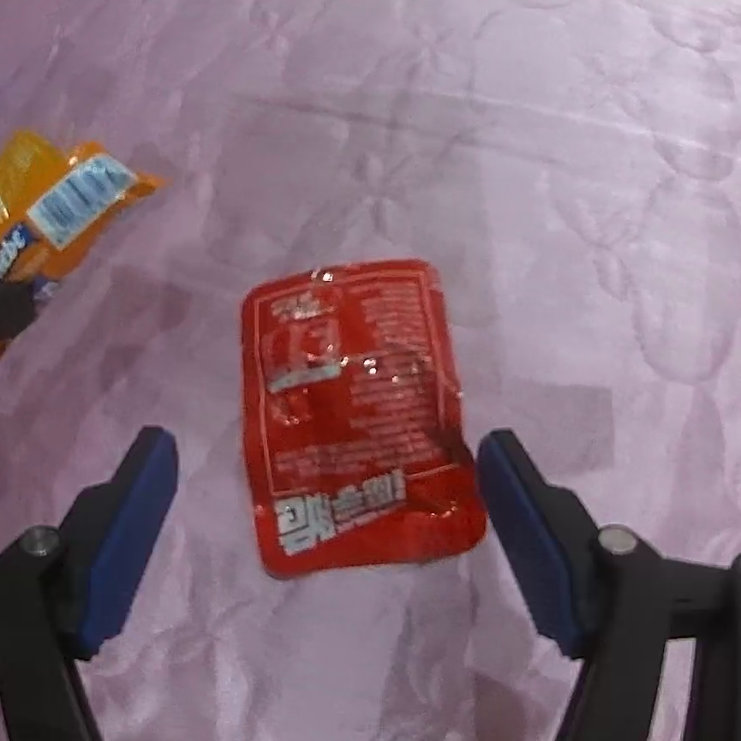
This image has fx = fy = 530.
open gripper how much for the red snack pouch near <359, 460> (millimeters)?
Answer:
61
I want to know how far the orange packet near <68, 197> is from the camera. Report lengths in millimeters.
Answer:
153
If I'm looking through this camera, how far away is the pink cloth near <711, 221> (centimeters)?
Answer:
14.4
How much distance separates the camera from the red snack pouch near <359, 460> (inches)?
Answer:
5.3
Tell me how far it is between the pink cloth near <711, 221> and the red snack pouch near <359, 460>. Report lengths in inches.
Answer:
5.6
